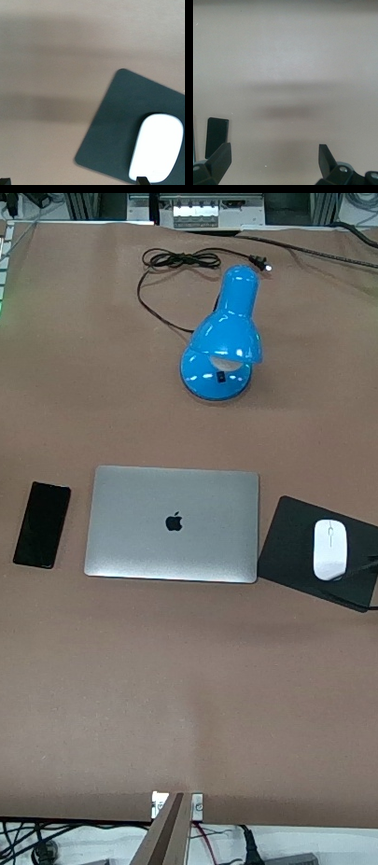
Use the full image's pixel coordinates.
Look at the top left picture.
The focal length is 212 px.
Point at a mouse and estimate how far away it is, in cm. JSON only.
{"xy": [157, 147], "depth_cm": 28.3}
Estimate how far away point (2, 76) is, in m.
0.274
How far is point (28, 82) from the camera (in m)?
0.276
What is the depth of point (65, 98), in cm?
28.3
